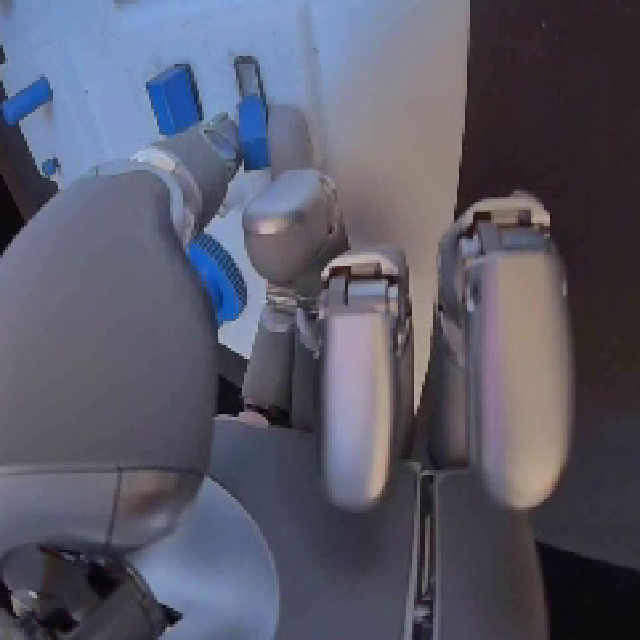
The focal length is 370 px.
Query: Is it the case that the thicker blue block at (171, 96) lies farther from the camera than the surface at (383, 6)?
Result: yes
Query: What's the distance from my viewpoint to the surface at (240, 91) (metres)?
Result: 0.127 m
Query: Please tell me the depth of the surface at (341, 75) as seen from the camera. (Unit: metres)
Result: 0.116 m
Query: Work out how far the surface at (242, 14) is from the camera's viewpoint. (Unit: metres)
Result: 0.106 m
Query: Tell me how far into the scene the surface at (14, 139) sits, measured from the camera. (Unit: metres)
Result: 0.320 m
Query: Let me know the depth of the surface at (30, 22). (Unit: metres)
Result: 0.164 m
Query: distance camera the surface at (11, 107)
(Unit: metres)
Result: 0.160 m
